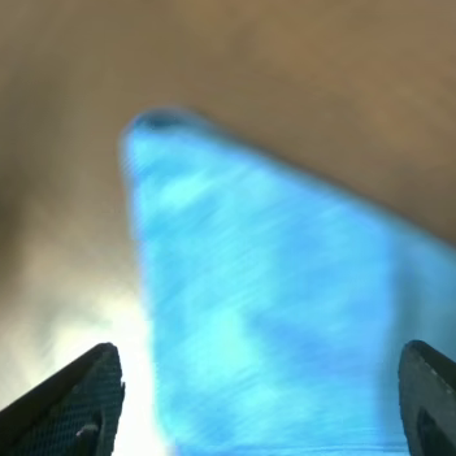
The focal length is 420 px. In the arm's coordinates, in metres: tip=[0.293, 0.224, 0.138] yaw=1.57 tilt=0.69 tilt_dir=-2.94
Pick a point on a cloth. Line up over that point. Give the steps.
Cloth: pixel (298, 281)
Going straight down, the gripper lands at: (300, 346)
Gap right in the picture: about 0.000 m
Gap up in the picture: about 0.036 m
Picture right, in the arm's axes = (cos(yaw), sin(yaw)) = (cos(1.57), sin(1.57)) = (0.001, 1.000)
Picture up, in the arm's axes = (-sin(yaw), cos(yaw)) = (-1.000, 0.001)
Move = gap right * picture right + gap up * picture up = 0.000 * (0.001, 1.000) + 0.036 * (-1.000, 0.001) = (-0.036, 0.000) m
Goal = tip + move = (0.293, 0.224) + (-0.036, 0.000) = (0.257, 0.224) m
Length of the move = sqrt((-0.036)^2 + 0.000^2) = 0.036 m
Lined up before the move (within 0.02 m)? 0.036 >= 0.02, so no
